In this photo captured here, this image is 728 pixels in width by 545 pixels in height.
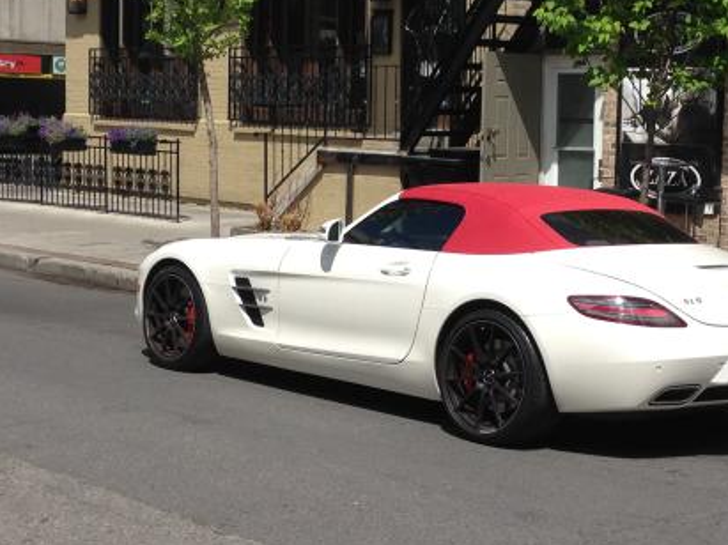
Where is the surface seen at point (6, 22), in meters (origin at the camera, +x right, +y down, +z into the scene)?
(-10.49, -7.36, 39.79)

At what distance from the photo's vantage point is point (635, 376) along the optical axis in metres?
6.43

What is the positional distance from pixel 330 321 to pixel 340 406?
0.53 m

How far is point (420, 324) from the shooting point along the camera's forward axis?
24.1ft

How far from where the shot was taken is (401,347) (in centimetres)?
746

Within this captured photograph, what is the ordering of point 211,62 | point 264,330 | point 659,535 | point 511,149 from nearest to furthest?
point 659,535, point 264,330, point 511,149, point 211,62

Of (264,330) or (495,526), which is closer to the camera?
(495,526)

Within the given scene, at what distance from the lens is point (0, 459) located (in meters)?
6.62

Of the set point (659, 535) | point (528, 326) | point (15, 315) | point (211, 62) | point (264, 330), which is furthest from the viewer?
point (211, 62)

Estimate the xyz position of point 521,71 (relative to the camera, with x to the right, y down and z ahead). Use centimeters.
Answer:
(179, -229, 1515)

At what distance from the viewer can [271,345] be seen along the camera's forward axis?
27.0 ft

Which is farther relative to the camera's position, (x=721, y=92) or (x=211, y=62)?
(x=211, y=62)

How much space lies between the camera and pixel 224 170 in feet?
65.8

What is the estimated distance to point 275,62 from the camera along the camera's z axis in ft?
64.5

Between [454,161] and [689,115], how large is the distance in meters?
3.04

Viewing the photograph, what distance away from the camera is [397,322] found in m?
7.47

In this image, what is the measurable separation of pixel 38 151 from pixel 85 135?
31.6 inches

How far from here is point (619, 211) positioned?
7.74 meters

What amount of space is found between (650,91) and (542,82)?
521cm

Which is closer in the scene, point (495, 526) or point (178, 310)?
point (495, 526)

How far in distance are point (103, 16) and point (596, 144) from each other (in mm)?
10546

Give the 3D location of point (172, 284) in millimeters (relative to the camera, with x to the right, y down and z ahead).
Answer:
(-1264, 74, 8993)

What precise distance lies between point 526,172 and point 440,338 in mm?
8431
